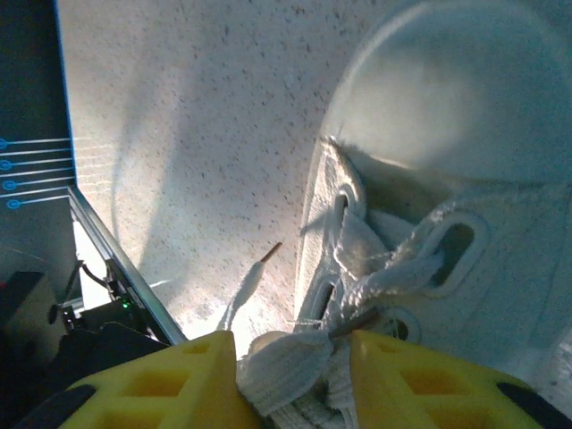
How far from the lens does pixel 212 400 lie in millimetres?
70

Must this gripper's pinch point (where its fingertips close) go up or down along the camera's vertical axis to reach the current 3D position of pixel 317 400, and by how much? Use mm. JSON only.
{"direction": "down", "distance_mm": 20}

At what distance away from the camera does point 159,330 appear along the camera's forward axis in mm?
416

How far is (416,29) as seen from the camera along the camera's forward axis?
85mm

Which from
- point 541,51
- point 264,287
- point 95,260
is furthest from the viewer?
point 95,260

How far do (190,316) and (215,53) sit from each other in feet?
0.810

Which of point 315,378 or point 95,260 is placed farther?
point 95,260

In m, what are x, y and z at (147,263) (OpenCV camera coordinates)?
(-0.166, 0.053, 0.413)

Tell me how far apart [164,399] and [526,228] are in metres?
0.083

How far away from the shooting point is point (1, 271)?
2.085 ft

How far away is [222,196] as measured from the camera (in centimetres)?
26.0

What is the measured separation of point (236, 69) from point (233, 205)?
0.090 metres

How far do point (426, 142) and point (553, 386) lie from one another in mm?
107

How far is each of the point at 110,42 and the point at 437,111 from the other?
0.379 meters

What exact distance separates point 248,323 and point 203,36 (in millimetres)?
209

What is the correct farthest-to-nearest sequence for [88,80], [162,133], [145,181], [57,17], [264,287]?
[57,17] > [88,80] > [145,181] > [162,133] > [264,287]

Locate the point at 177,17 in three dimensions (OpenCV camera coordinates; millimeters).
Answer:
(-80, -147, 254)

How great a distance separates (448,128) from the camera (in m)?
0.083

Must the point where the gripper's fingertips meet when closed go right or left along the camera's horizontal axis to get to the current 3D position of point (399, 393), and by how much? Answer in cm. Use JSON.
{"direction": "right", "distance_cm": 1.8}

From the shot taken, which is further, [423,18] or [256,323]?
[256,323]

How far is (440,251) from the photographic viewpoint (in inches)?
3.45

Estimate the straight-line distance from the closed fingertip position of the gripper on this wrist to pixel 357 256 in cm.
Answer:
3.2

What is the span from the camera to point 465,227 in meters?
0.085

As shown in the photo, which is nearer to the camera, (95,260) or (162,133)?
(162,133)

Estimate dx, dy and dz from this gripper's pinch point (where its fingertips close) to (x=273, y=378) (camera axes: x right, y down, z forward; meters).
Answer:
(-0.005, 0.011, 0.006)

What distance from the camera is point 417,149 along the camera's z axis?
90mm

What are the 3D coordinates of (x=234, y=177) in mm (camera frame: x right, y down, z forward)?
(-36, -28, 243)
